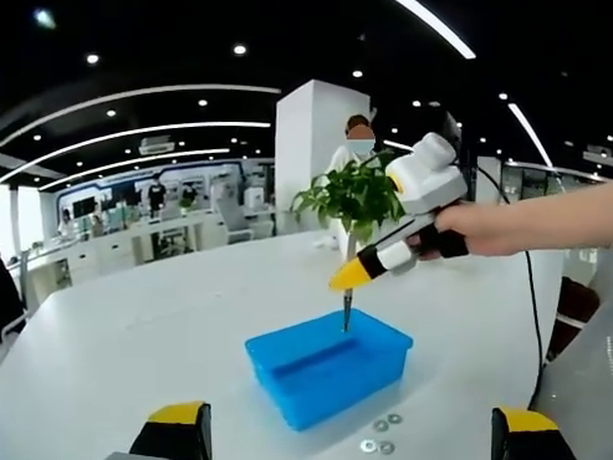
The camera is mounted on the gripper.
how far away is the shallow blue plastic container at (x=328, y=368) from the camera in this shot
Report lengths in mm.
299 mm
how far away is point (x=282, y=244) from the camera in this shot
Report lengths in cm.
110.7 cm
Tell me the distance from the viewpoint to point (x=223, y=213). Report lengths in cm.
257.6 cm
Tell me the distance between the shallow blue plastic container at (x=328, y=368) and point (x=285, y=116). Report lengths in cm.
379.3 cm
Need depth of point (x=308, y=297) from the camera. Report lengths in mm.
543 mm
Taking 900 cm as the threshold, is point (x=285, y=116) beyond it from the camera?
No
